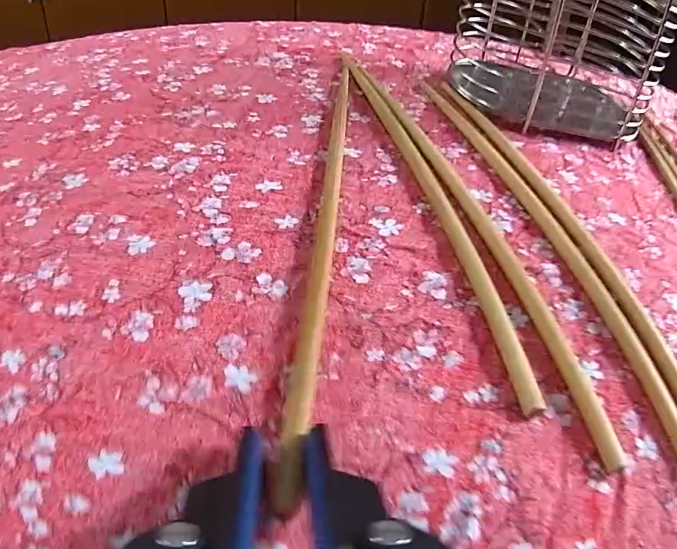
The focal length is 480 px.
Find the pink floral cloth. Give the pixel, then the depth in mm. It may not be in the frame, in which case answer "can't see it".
(14, 282), 152 mm

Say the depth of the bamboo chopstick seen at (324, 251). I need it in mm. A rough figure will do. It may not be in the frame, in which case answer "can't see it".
That's 172 mm.

